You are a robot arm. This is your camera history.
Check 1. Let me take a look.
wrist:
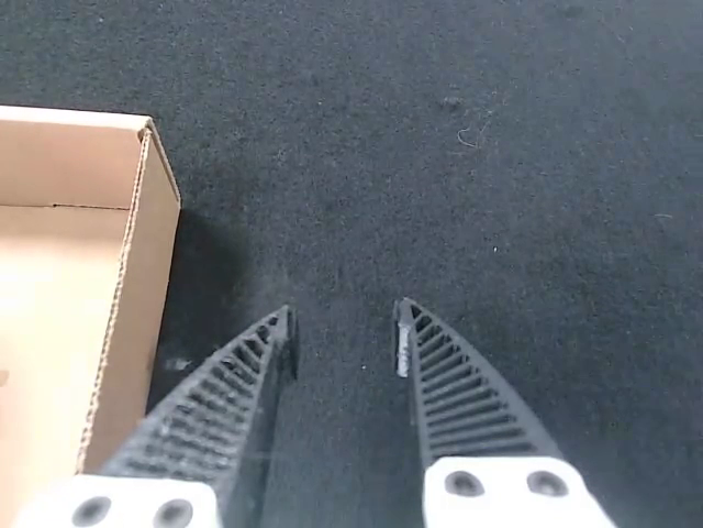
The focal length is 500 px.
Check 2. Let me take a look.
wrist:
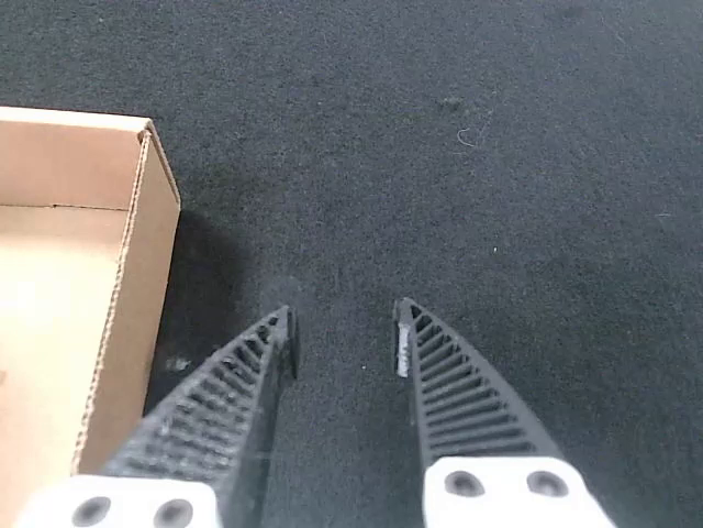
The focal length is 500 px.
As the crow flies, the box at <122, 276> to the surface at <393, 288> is 106mm.
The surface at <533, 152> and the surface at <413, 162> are 60mm apart.
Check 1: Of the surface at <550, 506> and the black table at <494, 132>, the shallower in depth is the surface at <550, 506>.
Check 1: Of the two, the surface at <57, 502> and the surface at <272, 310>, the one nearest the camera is the surface at <57, 502>.
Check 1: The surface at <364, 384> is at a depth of 185mm.
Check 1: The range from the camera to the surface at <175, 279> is 197mm.
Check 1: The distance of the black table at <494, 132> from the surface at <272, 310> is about 141mm.
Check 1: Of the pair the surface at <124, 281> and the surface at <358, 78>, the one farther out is the surface at <358, 78>.
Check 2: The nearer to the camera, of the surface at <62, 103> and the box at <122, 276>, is the box at <122, 276>.
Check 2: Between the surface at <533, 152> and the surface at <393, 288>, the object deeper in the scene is the surface at <533, 152>.
